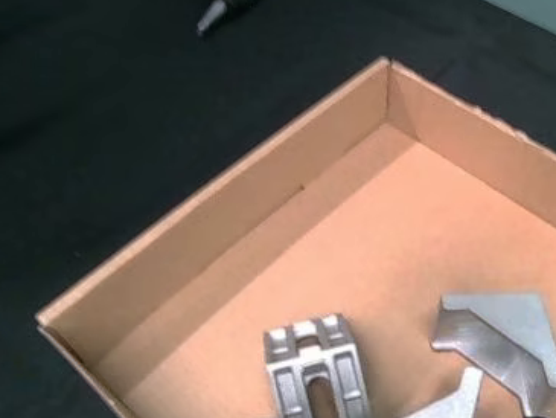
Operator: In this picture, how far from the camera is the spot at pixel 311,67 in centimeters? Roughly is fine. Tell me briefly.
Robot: Roughly 37 cm from the viewpoint.
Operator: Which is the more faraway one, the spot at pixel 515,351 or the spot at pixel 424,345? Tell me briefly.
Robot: The spot at pixel 424,345 lies farther out.
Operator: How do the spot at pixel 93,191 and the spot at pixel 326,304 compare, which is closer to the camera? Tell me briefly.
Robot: Closer: the spot at pixel 326,304
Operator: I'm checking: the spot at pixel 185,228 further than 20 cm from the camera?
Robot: yes
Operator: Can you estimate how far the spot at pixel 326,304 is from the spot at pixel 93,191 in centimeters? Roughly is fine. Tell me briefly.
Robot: approx 14 cm
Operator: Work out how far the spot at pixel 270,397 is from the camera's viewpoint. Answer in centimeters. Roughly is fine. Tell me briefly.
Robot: Maybe 24 cm.
